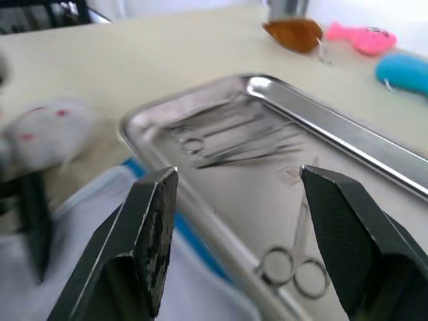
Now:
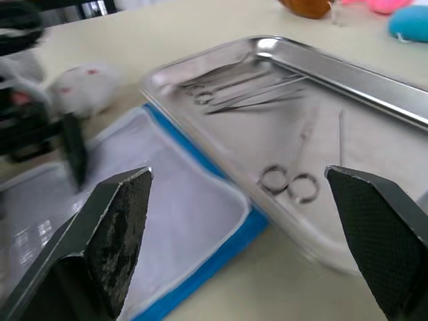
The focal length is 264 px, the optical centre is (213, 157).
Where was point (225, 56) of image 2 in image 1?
[214, 95]
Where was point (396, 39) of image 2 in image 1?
[384, 85]
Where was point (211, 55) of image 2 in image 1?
[200, 95]
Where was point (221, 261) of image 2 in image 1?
out of view
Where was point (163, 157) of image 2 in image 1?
hidden
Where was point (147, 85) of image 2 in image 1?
[127, 129]
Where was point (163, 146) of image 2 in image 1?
hidden
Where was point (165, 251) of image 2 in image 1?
out of view
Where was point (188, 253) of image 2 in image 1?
out of view
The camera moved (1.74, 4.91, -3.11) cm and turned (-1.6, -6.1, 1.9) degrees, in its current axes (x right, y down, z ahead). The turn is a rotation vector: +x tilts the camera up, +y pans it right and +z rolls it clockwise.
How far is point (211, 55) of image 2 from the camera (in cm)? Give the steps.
Match in image 1: (200, 95)
Lens distortion: small
Corrected for the turn = (200, 95) rotated by (1.6, 6.1, -1.9) degrees = (226, 87)
Disparity in y = 87 − 55 = 32 px
Pixels from centre = 87 − 157 = -70 px
Depth = (focal length × move down − pixels from centre × move ahead) / disparity = (264 × 4.91 − (-70) × (-3.11)) / 32 = (1296.24 − 217.7) / 32 = 1078.54 / 32 = 33.7 cm
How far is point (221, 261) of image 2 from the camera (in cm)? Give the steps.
Match in image 1: out of view, so can't triangulate
Depth ≈ 14.9 cm
